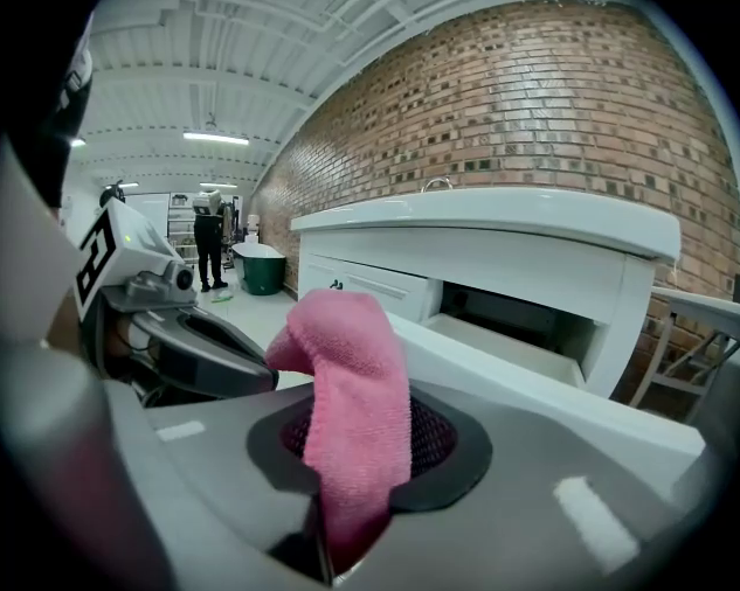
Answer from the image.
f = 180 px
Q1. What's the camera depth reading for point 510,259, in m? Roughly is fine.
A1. 0.21 m

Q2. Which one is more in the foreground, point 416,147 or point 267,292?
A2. point 416,147

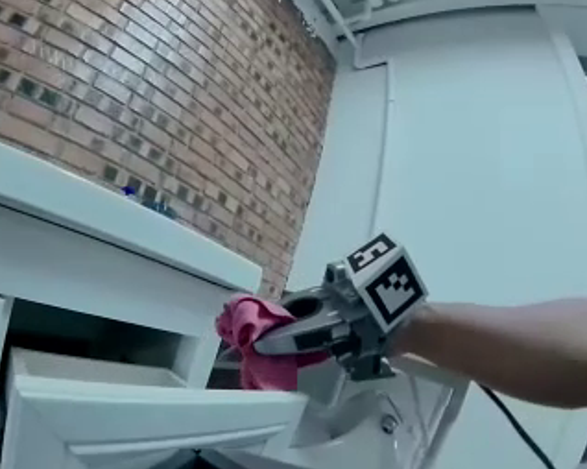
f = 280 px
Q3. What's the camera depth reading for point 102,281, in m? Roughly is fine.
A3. 0.28 m

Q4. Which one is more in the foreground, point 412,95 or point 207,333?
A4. point 207,333

